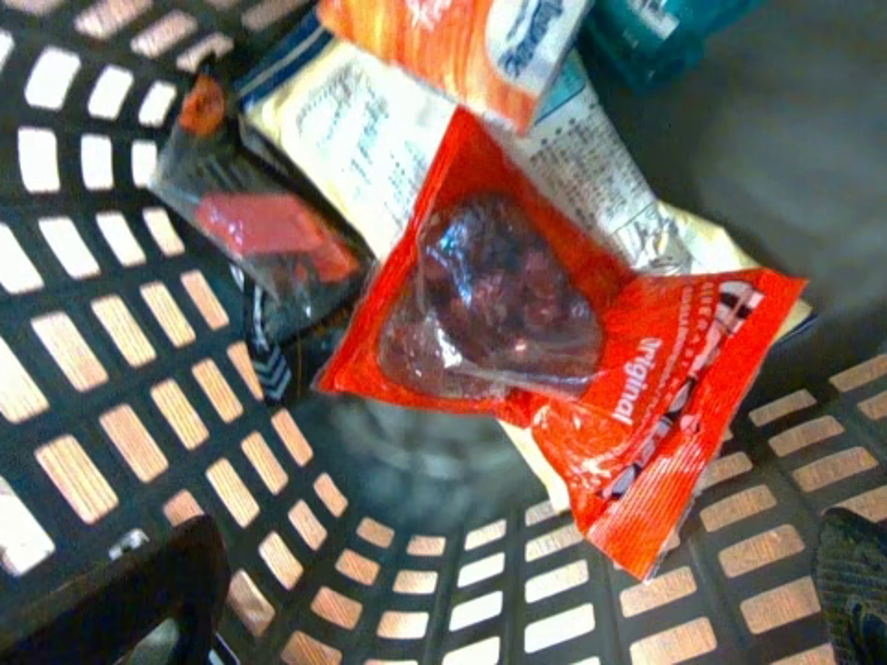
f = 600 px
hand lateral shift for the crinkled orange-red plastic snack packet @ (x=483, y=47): 1.2 centimetres to the left
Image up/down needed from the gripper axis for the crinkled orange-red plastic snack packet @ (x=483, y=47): Up
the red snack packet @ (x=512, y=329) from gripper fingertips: 10.8 centimetres
